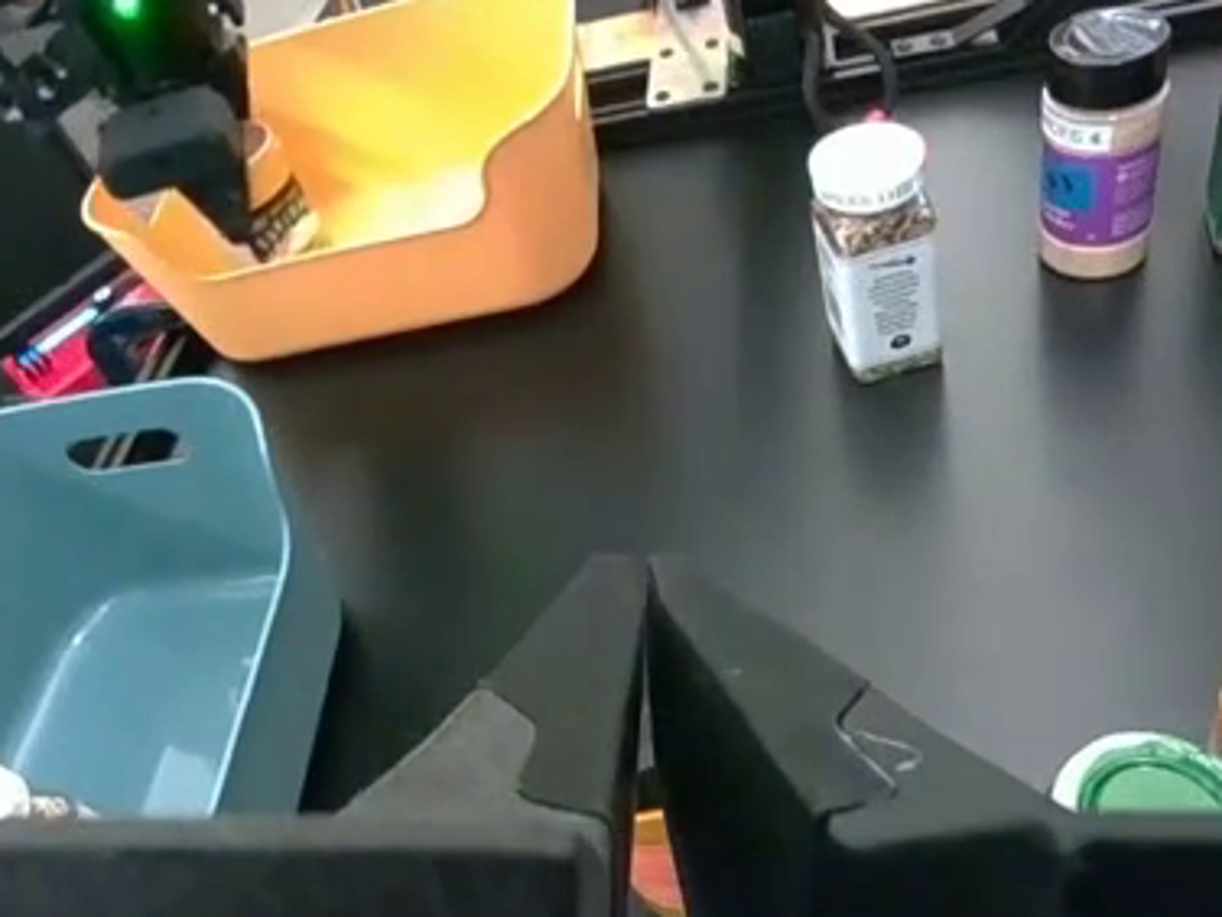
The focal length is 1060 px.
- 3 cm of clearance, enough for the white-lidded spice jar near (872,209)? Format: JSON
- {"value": false}
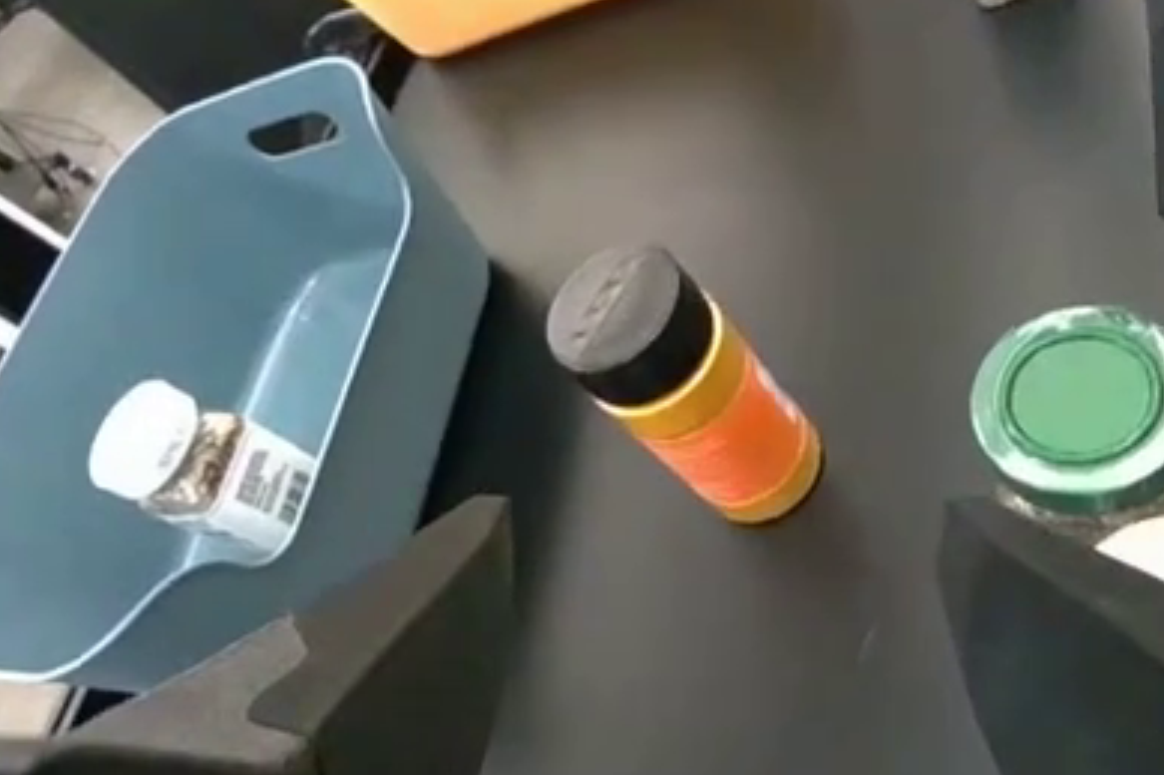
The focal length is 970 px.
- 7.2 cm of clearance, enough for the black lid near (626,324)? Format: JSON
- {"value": true}
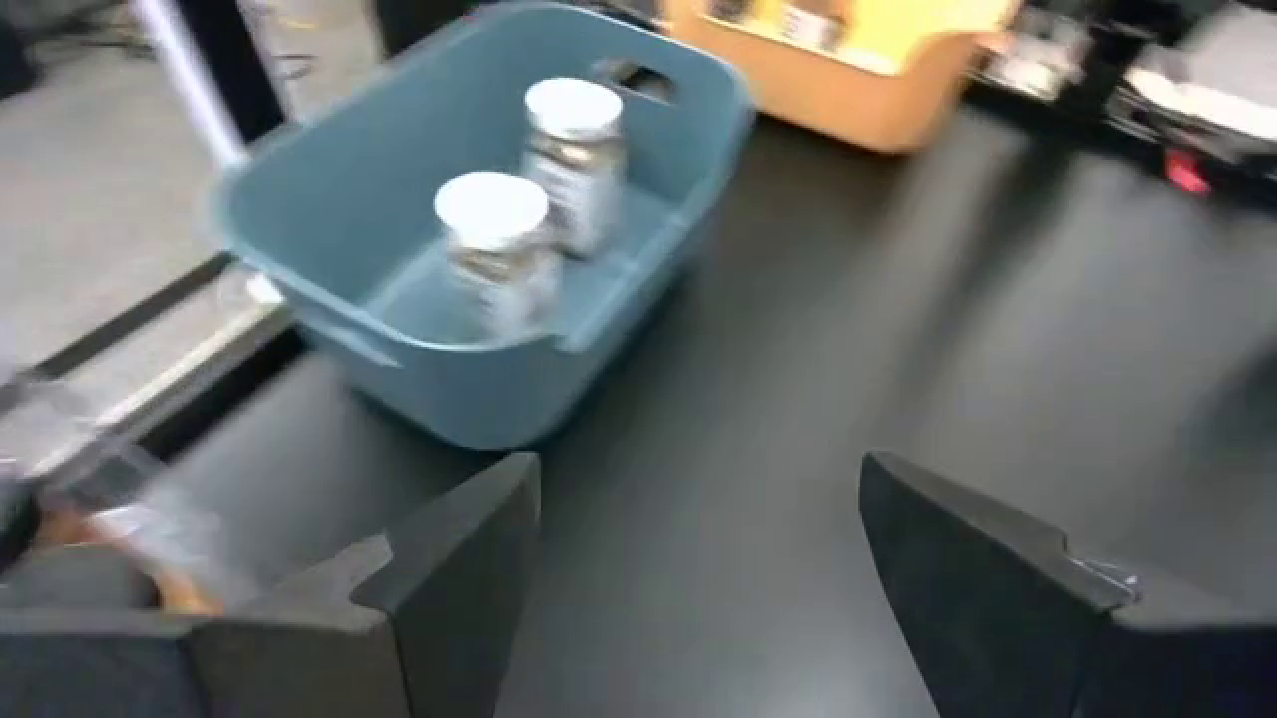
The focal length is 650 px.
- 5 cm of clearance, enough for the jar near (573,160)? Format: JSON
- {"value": false}
